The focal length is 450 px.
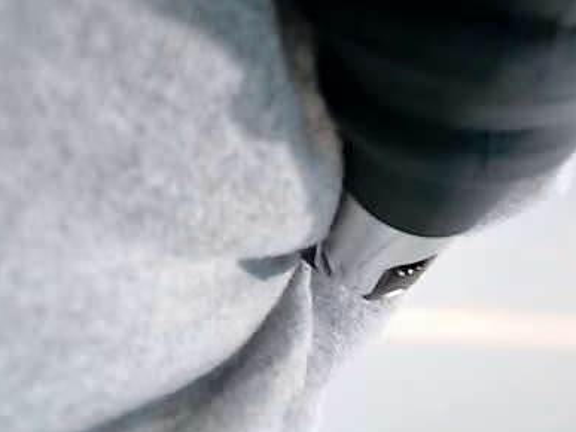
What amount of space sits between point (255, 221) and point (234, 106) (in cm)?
1.8

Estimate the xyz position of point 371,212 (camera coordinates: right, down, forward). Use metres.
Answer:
(0.013, -0.001, 0.070)

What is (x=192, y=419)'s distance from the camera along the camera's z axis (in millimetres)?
78

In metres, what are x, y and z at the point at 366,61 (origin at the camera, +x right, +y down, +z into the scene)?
(0.010, -0.021, 0.060)

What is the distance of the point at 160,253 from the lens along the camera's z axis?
0.067 m

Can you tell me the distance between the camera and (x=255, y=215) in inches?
2.80

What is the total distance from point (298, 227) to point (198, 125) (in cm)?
2.2

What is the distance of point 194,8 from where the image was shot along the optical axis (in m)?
0.059

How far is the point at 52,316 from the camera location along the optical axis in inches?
2.36

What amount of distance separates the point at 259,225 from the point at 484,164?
34 millimetres

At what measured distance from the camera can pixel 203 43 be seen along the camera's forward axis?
0.061 meters

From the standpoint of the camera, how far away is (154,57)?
2.29 inches

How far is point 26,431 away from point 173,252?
1.27 inches

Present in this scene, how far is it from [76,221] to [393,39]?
46 millimetres

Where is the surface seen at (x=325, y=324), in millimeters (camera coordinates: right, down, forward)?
(9, 25, 106)

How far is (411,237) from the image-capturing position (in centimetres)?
7.0

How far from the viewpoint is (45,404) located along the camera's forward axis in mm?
64

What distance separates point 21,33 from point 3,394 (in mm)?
46
